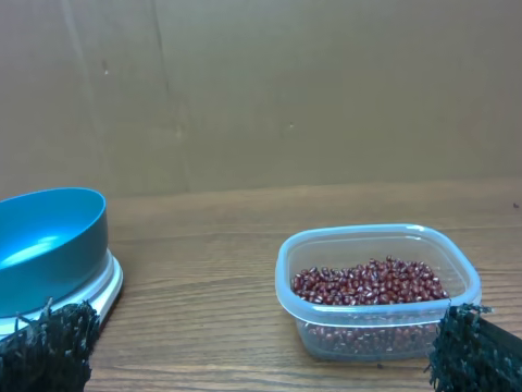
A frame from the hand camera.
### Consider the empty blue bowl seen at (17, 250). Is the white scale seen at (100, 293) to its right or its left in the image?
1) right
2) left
1

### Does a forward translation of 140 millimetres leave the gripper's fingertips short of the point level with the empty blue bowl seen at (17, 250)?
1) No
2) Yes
2

